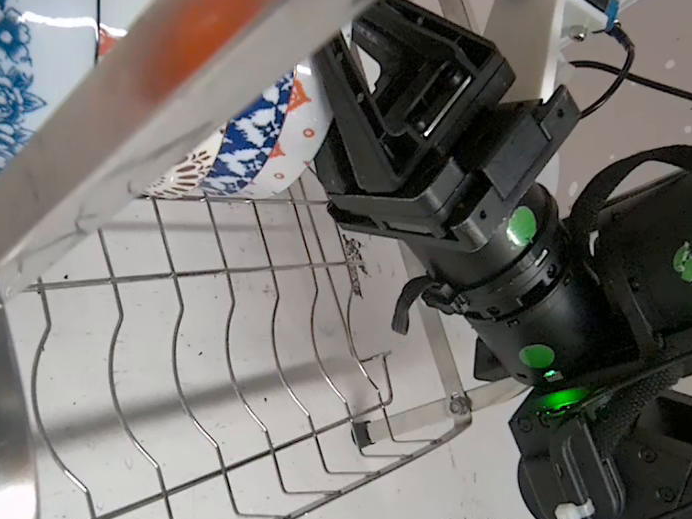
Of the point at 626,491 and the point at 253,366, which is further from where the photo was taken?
the point at 253,366

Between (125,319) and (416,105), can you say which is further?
(125,319)

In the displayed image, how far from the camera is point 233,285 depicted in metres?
0.398

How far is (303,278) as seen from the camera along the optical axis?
457 mm

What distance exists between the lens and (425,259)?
0.958ft

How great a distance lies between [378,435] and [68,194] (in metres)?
0.379

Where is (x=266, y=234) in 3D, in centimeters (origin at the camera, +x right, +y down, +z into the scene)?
(-5.4, -1.4, 44.0)

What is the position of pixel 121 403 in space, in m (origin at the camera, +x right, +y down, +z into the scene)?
(-0.108, 0.064, 0.306)

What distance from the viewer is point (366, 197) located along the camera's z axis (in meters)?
0.266

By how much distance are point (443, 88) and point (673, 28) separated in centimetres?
58.3

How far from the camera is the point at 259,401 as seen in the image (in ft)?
1.250

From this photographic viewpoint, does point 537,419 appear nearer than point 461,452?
Yes

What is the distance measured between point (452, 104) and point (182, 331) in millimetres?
179

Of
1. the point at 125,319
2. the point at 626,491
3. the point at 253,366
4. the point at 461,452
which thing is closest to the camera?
the point at 626,491

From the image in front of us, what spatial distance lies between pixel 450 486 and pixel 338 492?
0.144 m

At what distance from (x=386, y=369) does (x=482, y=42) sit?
277mm

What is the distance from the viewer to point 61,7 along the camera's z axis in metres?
0.186

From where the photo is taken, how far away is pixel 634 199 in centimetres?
29.7

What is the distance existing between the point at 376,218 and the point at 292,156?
0.043 metres

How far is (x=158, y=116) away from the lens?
0.097 meters

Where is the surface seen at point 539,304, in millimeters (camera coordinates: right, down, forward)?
(78, 19, 294)

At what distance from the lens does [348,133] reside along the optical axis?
0.256 metres

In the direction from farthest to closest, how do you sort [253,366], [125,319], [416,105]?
[253,366] > [125,319] > [416,105]
